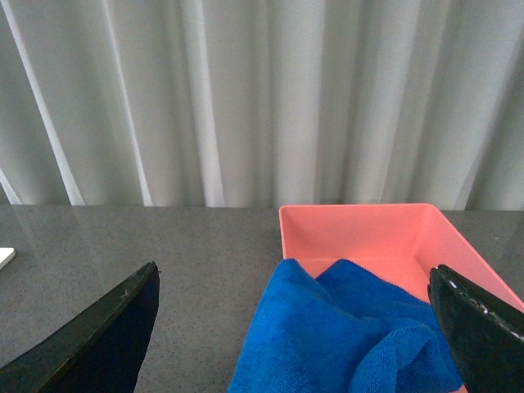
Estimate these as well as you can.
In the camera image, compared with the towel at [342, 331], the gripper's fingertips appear higher.
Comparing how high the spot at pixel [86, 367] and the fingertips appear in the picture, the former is lower.
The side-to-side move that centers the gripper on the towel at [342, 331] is 7 centimeters right.
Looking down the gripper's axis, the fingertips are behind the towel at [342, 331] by 13 centimeters.
